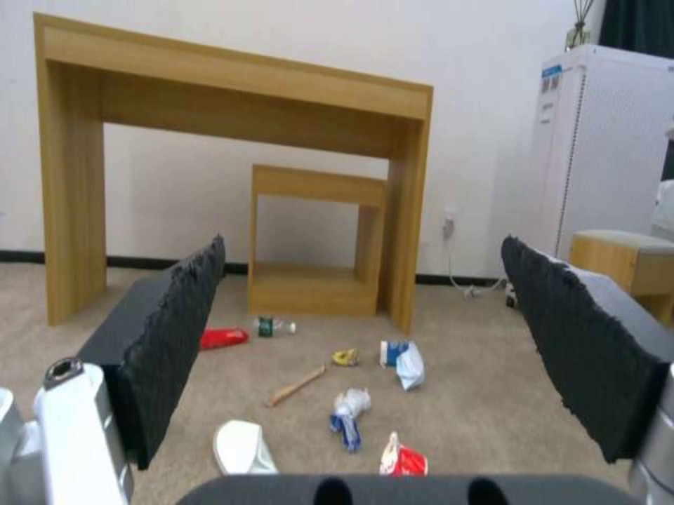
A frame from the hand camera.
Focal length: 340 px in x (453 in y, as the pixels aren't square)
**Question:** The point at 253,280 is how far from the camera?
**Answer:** Measured from the camera, the point at 253,280 is 1509 mm away.

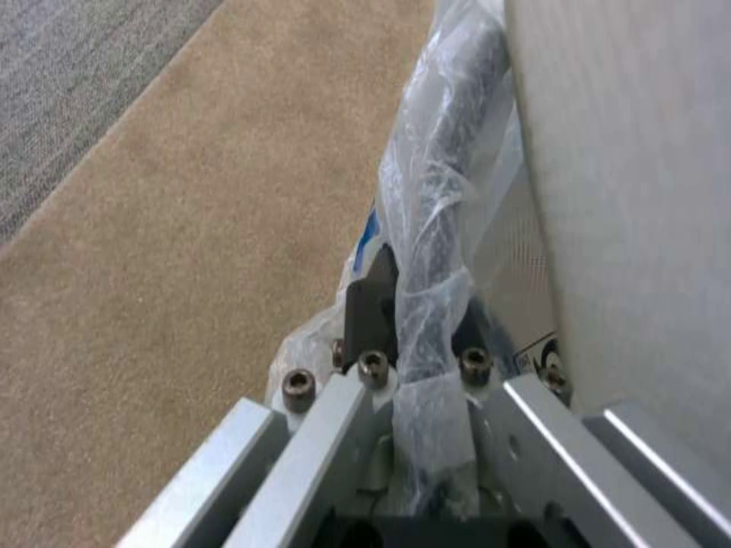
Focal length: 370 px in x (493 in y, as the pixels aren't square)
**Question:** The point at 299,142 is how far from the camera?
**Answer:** Measured from the camera, the point at 299,142 is 529 mm away.

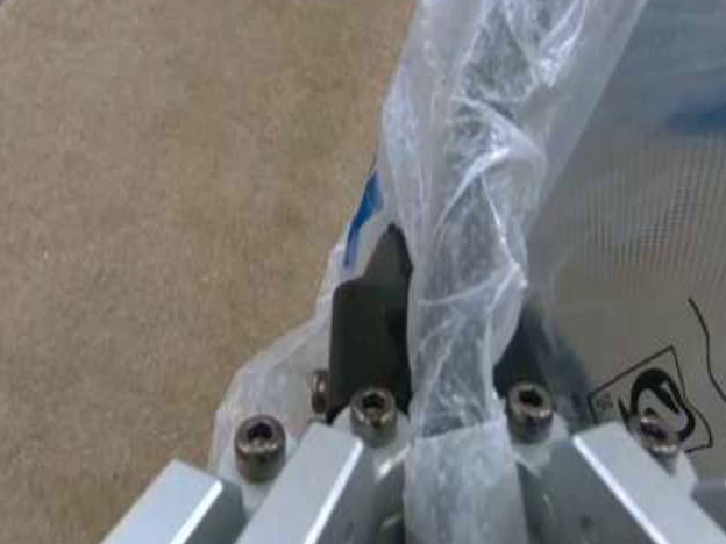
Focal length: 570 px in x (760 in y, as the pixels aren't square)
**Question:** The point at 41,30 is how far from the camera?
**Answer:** Measured from the camera, the point at 41,30 is 498 mm away.

